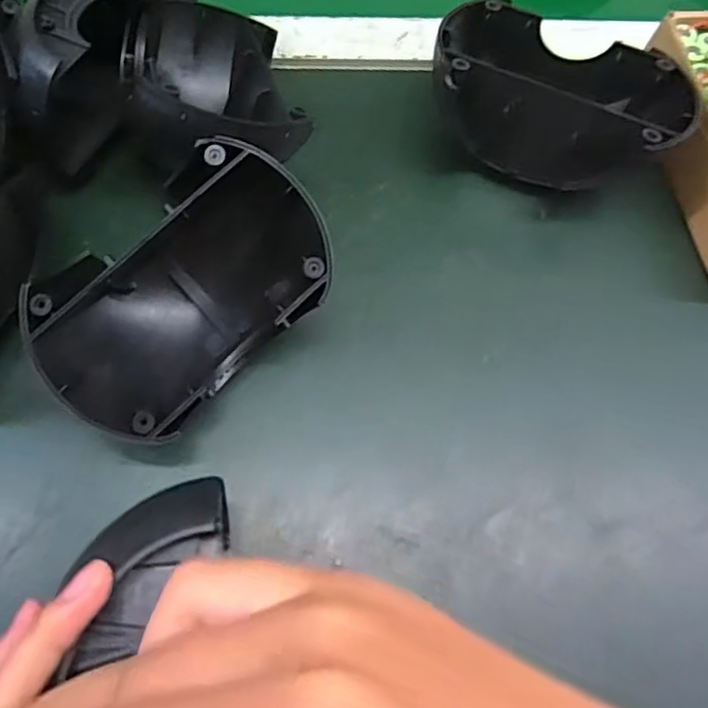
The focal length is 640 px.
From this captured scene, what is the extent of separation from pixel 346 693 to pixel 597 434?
263mm

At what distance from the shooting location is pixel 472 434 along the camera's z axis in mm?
338

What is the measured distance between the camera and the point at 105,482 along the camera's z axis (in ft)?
0.981

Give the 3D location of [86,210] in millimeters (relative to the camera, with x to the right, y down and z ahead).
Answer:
(-155, -83, 348)

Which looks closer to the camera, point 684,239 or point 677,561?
point 677,561

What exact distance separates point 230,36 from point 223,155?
0.486 feet

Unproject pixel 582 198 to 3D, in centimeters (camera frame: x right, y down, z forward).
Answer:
(13.0, -9.3, 38.1)

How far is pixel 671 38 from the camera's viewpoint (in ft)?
1.207

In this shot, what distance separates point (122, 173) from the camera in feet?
1.147

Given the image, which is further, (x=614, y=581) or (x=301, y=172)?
(x=301, y=172)

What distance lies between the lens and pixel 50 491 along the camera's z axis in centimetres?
29.7

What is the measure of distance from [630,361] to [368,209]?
0.155 meters

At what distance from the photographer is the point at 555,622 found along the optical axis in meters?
0.314

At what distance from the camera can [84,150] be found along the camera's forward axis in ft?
1.083

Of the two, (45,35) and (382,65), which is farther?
(382,65)

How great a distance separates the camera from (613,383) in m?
0.351

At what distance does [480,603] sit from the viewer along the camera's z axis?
1.024 feet

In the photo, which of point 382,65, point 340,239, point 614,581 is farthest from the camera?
point 382,65

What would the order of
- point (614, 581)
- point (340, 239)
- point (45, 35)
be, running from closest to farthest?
point (45, 35) → point (614, 581) → point (340, 239)

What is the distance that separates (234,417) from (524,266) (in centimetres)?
17.6

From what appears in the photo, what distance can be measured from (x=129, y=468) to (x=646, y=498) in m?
0.238

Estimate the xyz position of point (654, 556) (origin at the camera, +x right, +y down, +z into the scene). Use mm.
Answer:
(128, 82, 328)

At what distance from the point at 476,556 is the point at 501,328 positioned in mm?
109
